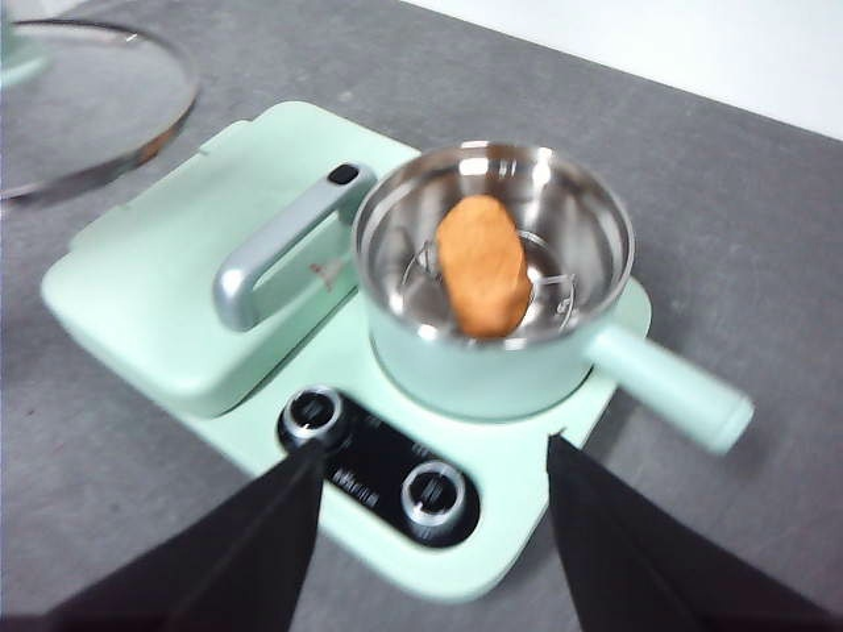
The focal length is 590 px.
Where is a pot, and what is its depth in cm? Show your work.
Position in the image: (574, 229)
Edges: (541, 410), (572, 162)
Apparent size = sqrt((572 - 541)^2 + (410 - 162)^2) = 250 px
Physical size: about 14.5 cm
Distance from the camera = focal length * physical size / apparent size = 590 * 14.5 / 250 = 34.2 cm
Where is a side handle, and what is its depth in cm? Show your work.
Position in the image: (337, 191)
Edges: (218, 315), (358, 164)
Apparent size = sqrt((358 - 218)^2 + (315 - 164)^2) = 206 px
Physical size: about 13.0 cm
Distance from the camera = focal length * physical size / apparent size = 590 * 13.0 / 206 = 37.2 cm
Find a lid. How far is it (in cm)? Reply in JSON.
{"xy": [129, 290], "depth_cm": 38.2}
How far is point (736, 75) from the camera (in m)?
0.60
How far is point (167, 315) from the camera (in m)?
0.37
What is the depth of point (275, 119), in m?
0.48
